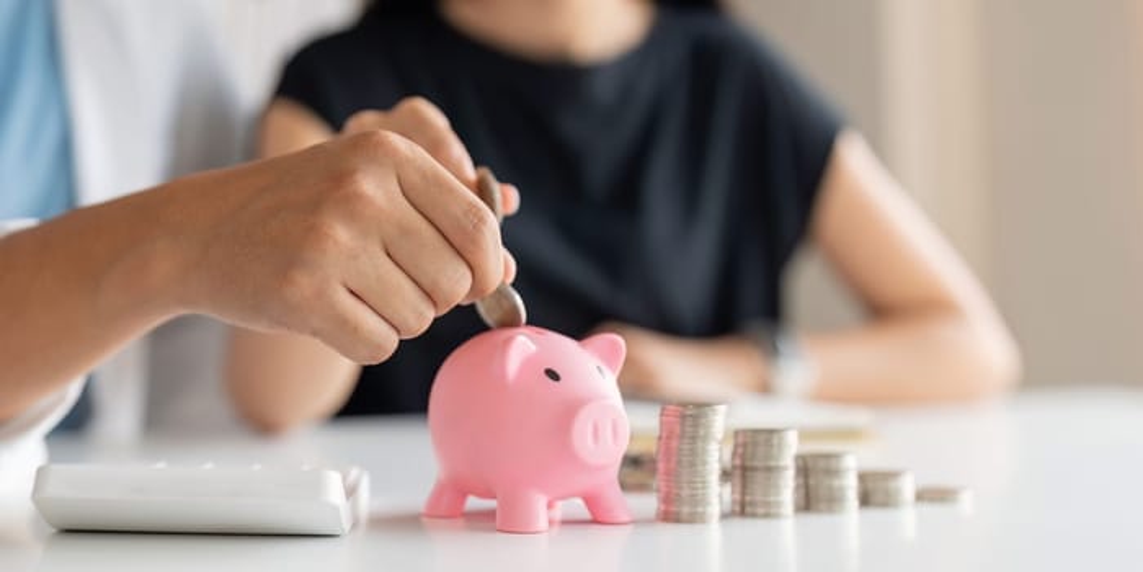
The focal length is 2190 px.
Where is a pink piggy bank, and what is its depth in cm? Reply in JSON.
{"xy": [529, 427], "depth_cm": 84.6}
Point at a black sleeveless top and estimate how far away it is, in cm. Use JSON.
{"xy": [601, 170], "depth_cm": 174.4}
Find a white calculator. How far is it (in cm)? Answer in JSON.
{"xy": [200, 499], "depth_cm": 82.3}
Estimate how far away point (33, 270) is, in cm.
91.1
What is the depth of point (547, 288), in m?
1.689
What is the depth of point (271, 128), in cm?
159.4
